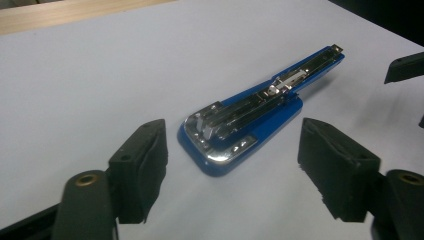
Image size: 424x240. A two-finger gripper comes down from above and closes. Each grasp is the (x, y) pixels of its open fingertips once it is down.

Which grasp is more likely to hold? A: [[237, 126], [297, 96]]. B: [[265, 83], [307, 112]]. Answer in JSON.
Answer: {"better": "B", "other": "too_narrow"}

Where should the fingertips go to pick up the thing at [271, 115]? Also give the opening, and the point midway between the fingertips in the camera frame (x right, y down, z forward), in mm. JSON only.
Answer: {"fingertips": [[257, 86], [300, 123]], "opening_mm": 60, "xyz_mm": [68, -17, 225]}

